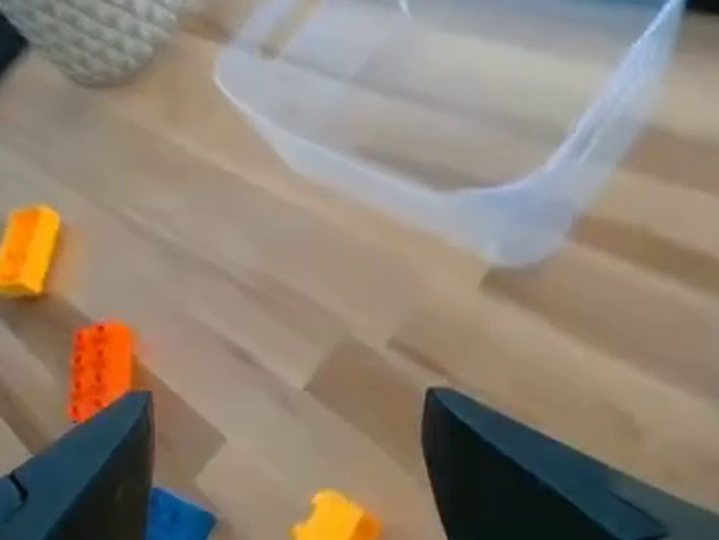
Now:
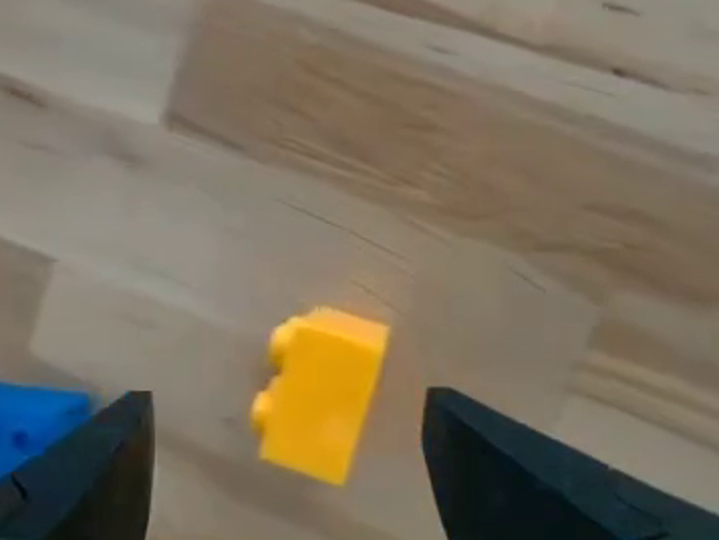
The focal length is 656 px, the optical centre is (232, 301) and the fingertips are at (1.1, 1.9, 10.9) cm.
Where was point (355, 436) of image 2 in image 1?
out of view
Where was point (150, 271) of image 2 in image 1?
[270, 458]
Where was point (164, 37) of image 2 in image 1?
[318, 350]
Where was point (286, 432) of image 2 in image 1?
out of view
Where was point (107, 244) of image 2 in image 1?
[255, 439]
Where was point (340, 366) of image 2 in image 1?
[340, 517]
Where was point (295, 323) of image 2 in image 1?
[327, 492]
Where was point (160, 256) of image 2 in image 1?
[277, 452]
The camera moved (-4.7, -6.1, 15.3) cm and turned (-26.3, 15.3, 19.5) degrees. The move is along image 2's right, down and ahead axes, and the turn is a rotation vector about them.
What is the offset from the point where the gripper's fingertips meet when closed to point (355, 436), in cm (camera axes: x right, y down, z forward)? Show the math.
Same point in image 1: out of view, so can't triangulate
Depth ≈ 13.9 cm
Right of the camera = (x - centre x) · depth / focal length = (355 - 232) · 13.9 / 656 = 2.6 cm
Down from the camera = (y - centre y) · depth / focal length = (436 - 301) · 13.9 / 656 = 2.9 cm
From the fingertips = (right, down, depth) - fingertips = (2.6, 2.9, 13.9) - (1.1, 1.9, 10.9) = (1.5, 1.0, 3.0) cm
Is that point where the fingertips would close? no
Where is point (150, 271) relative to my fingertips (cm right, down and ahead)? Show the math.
Same point in image 1: (270, 458)
Lens distortion: small
Without the rotation = (270, 458) rotated by (26.3, -15.3, -19.5) degrees = (92, 164)
Shift in y = 164 - 271 = -107 px
Pixels from centre = 164 - 301 = -137 px
Depth = (focal length · move down - pixels from centre · move ahead) / shift = (656 · (-6.1) - (-137) · 15.3) / (-107) = (-4001.6 - (-2096.1)) / (-107) = -1905.5 / (-107) = 17.8 cm
Right of the camera = (x - centre x) · depth / focal length = (150 - 232) · 17.8 / 656 = -2.2 cm
Down from the camera = (y - centre y) · depth / focal length = (271 - 301) · 17.8 / 656 = -0.8 cm
From the fingertips = (right, down, depth) - fingertips = (-2.2, -0.8, 17.8) - (1.1, 1.9, 10.9) = (-3.3, -2.7, 6.9) cm
Is that point where the fingertips would close? no
